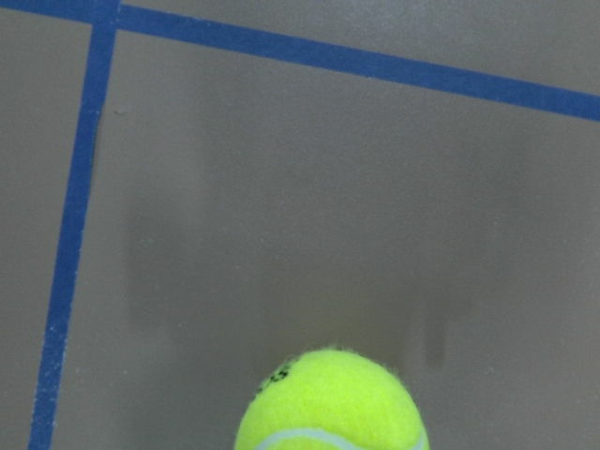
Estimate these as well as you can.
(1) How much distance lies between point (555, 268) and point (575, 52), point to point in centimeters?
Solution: 8.9 cm.
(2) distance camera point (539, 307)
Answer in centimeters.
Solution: 18.6 cm.
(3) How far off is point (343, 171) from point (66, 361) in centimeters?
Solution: 14.7 cm.
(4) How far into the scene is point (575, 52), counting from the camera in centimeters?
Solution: 17.6 cm.
